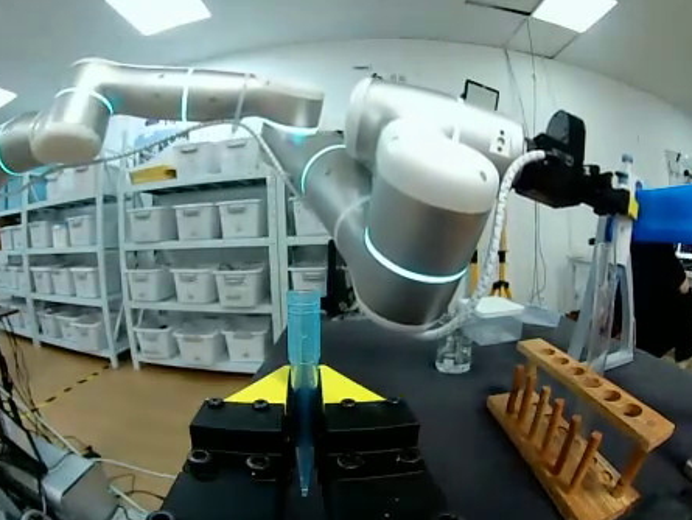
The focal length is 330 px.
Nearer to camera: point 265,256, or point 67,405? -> Point 67,405.
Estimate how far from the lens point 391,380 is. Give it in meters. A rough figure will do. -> 0.5m.
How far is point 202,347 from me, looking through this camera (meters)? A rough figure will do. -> 2.0m.
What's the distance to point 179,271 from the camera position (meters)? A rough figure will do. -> 1.9m.
